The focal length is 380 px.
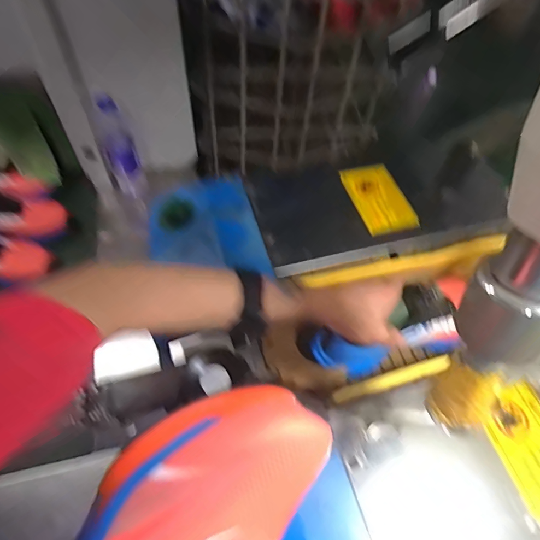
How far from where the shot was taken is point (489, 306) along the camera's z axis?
0.24 m

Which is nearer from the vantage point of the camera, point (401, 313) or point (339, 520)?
point (339, 520)

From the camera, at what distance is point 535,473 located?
15.46 inches

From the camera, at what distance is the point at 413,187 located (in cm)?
145.5

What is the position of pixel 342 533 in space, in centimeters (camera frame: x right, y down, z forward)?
(6.9, 24.8, 36.0)

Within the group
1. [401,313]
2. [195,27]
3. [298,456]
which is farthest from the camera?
[195,27]

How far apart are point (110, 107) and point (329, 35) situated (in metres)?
0.65

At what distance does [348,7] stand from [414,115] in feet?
1.40

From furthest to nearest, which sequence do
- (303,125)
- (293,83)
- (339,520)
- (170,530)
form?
1. (303,125)
2. (293,83)
3. (339,520)
4. (170,530)

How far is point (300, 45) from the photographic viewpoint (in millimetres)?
1065

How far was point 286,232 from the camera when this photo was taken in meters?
1.64

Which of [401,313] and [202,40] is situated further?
[202,40]

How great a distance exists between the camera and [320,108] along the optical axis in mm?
1245

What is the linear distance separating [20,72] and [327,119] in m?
0.87

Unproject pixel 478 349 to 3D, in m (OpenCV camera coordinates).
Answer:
(0.142, 0.054, 0.260)

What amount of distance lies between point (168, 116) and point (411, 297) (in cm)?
65.8

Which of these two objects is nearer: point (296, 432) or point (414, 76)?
point (296, 432)

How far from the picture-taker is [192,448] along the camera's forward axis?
0.21 metres

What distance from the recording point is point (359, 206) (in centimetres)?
58.1

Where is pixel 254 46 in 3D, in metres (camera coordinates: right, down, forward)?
(-0.042, -0.628, 1.077)

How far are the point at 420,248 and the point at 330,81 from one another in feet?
2.68

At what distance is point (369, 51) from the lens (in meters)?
1.10

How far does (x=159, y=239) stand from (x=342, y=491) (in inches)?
15.29
